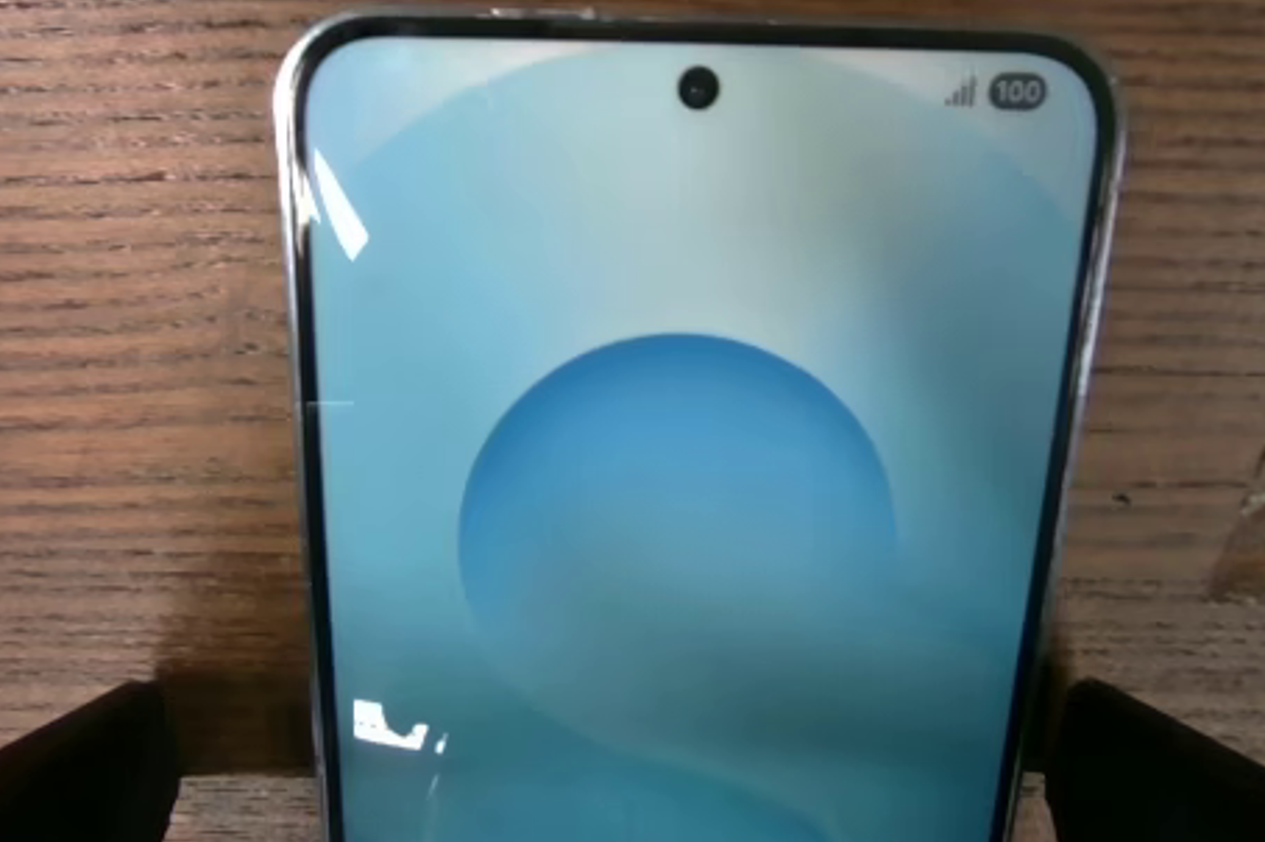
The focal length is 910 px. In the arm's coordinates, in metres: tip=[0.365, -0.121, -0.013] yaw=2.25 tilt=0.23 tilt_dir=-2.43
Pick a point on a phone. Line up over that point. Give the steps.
Phone: pixel (697, 246)
Spot straight below the gripper: (614, 731)
Error right in the picture ≈ 0.007 m
Error up in the picture ≈ 0.051 m
Picture right, in the arm's axes = (cos(yaw), sin(yaw)) = (cos(2.25), sin(2.25)) = (-0.628, 0.778)
Picture up, in the arm's axes = (-sin(yaw), cos(yaw)) = (-0.778, -0.628)
Move = error right · picture right + error up · picture up = 0.007 · (-0.628, 0.778) + 0.051 · (-0.778, -0.628) = (-0.044, -0.027) m
New position = tip + move = (0.365, -0.121) + (-0.044, -0.027) = (0.321, -0.148) m
Distance to move = √((-0.044)² + (-0.027)²) = 0.052 m
Lined up to begin with (within 0.02 m)? 0.052 ≥ 0.02, so no
